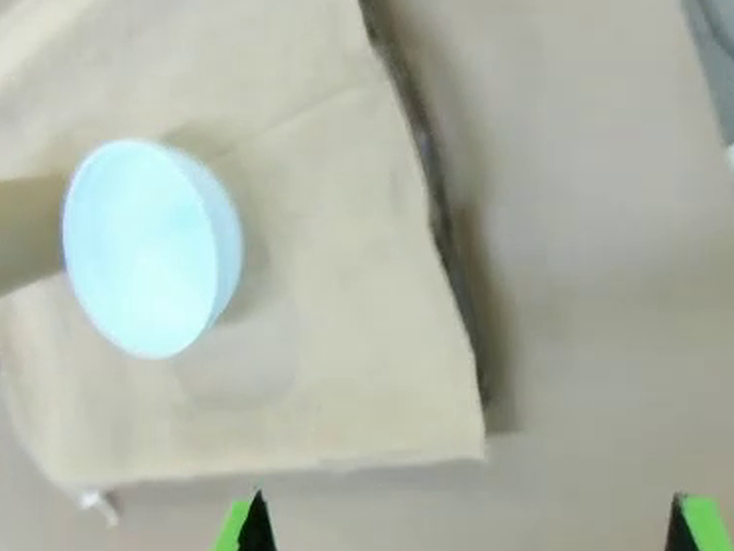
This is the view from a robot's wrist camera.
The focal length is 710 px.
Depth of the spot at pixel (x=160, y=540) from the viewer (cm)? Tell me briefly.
The camera is separated from the spot at pixel (x=160, y=540) by 51.3 centimeters.
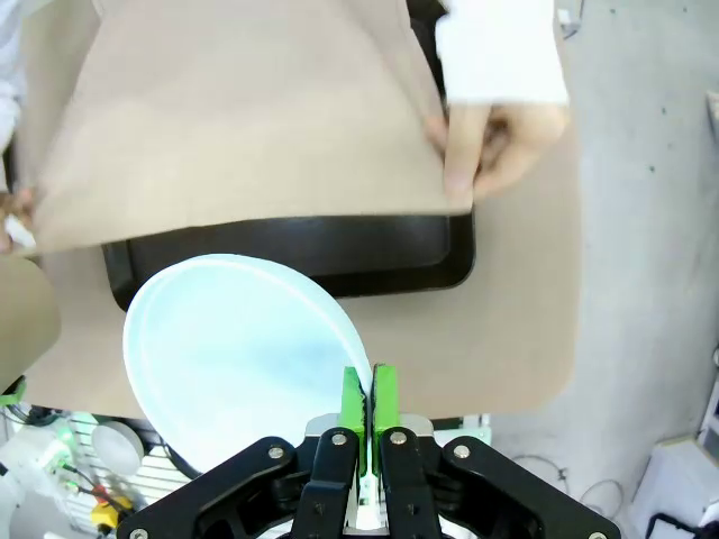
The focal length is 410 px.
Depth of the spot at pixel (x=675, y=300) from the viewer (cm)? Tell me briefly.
The camera is separated from the spot at pixel (x=675, y=300) by 127.5 centimeters.
